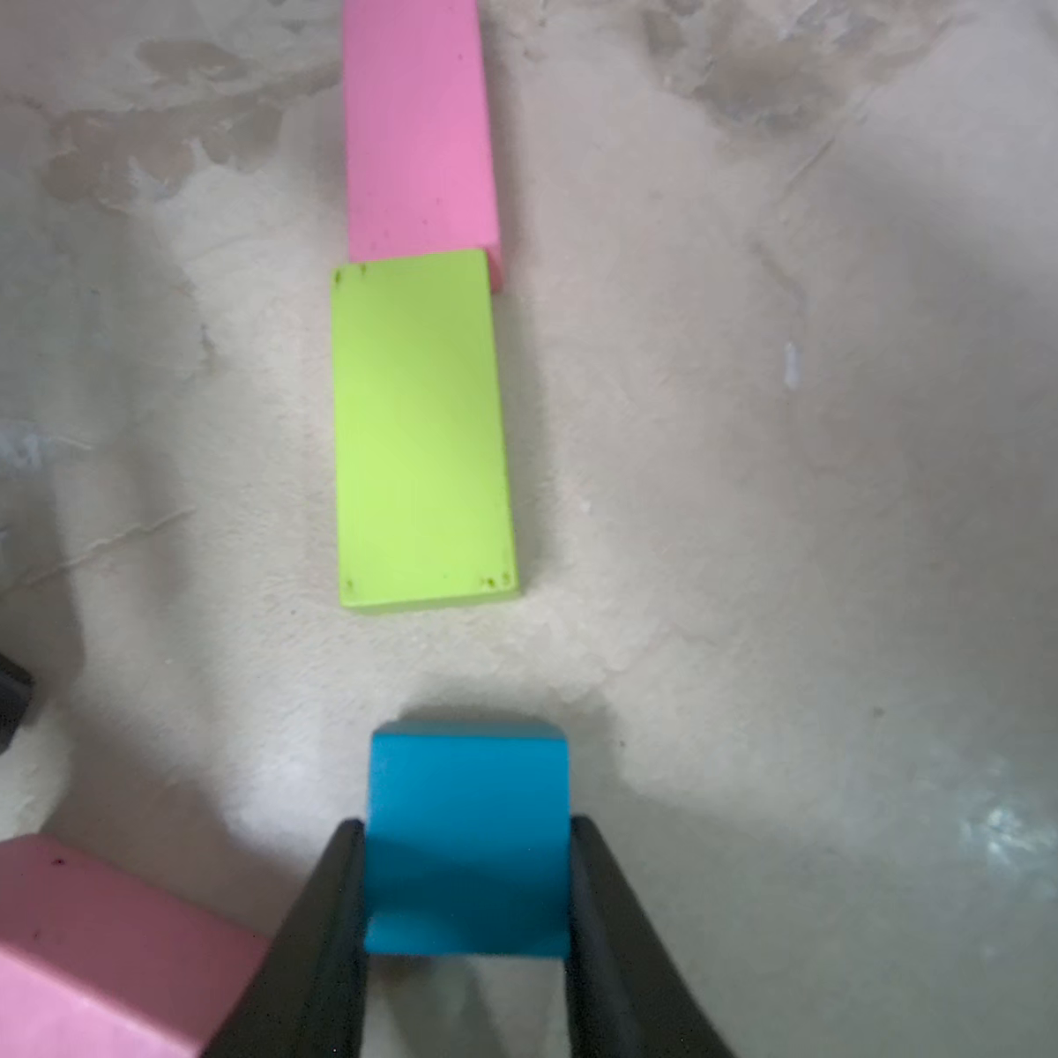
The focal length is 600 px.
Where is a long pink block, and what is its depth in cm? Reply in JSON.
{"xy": [418, 129], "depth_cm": 11.8}
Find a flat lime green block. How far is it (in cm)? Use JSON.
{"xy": [422, 426], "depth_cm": 10.4}
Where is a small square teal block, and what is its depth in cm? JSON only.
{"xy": [468, 778], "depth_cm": 8.9}
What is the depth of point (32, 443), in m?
0.13
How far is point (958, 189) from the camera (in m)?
0.12
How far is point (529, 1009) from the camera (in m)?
0.10
